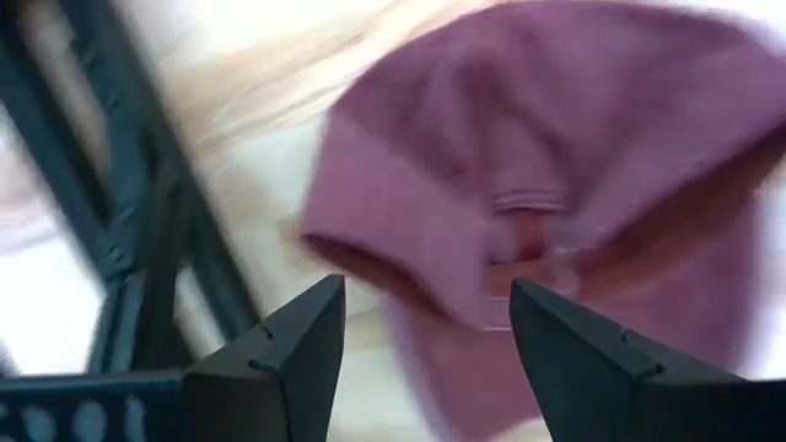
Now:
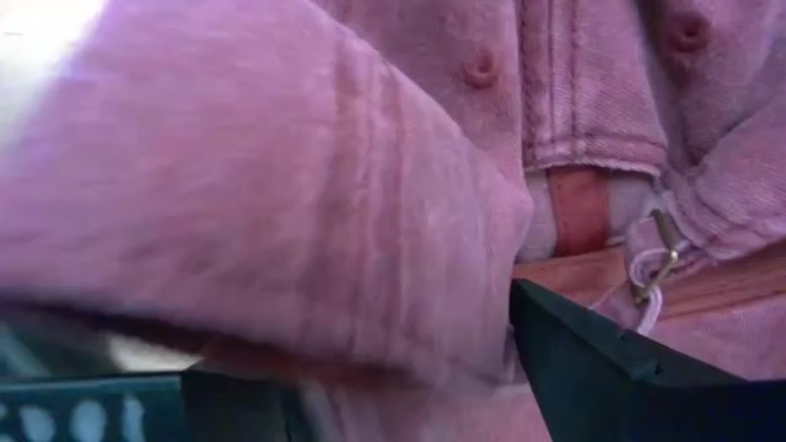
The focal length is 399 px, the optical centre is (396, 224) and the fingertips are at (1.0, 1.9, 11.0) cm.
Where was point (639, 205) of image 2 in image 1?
[555, 228]
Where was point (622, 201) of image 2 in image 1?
[545, 228]
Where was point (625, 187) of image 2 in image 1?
[546, 220]
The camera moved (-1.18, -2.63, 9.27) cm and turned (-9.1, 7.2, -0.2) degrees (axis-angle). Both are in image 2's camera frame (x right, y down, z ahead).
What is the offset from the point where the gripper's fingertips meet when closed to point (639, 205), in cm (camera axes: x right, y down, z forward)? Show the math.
Match in image 1: (555, 228)
Lens distortion: small
Corrected for the turn = (555, 228) rotated by (9.1, -7.2, 0.2) degrees = (501, 166)
Disparity in x = 501 − 639 = -138 px
Pixels from centre = 501 − 396 = 105 px
Depth = (focal length × move right − pixels from centre × move ahead) / disparity = (399 × (-1.18) − 105 × 9.27) / (-138) = (-470.82 − 973.35) / (-138) = -1444.17 / (-138) = 10.5 cm
Right of the camera = (x − centre x) × depth / focal length = (639 − 396) × 10.5 / 399 = 6.4 cm
Down from the camera = (y − centre y) × depth / focal length = (205 − 224) × 10.5 / 399 = -0.5 cm
Offset = (right, down, depth) − fingertips = (6.4, -0.5, 10.5) − (1.0, 1.9, 11.0) = (5.4, -2.4, -0.5) cm
Is that point where the fingertips would close? no
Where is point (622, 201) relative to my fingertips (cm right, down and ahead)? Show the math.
Match in image 1: (545, 228)
Lens distortion: small
Corrected for the turn = (545, 228) rotated by (9.1, -7.2, 0.2) degrees = (491, 166)
Disparity in x = 491 − 622 = -131 px
Pixels from centre = 491 − 396 = 95 px
Depth = (focal length × move right − pixels from centre × move ahead) / disparity = (399 × (-1.18) − 95 × 9.27) / (-131) = (-470.82 − 880.65) / (-131) = -1351.47 / (-131) = 10.3 cm
Right of the camera = (x − centre x) × depth / focal length = (622 − 396) × 10.3 / 399 = 5.8 cm
Down from the camera = (y − centre y) × depth / focal length = (201 − 224) × 10.3 / 399 = -0.6 cm
Offset = (right, down, depth) − fingertips = (5.8, -0.6, 10.3) − (1.0, 1.9, 11.0) = (4.8, -2.5, -0.7) cm
Is that point where the fingertips would close? no
